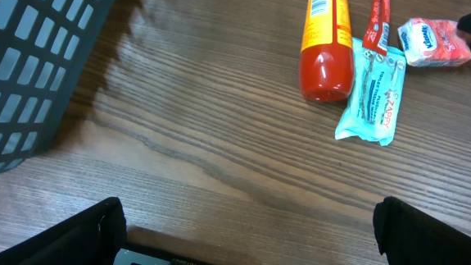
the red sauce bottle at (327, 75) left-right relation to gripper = Right.
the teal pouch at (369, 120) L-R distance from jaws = Right 135 millimeters.
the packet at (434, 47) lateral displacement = Right 211 millimeters.
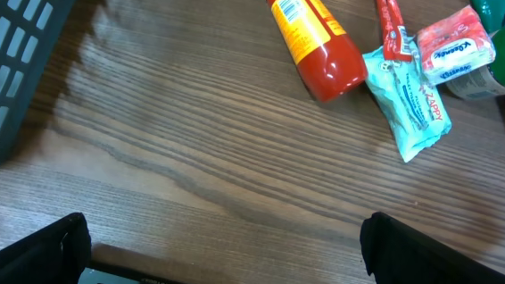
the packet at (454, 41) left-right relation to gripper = Right.
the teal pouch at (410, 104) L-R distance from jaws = Right 197 millimeters.
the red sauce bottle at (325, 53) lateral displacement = Right 94 millimeters.
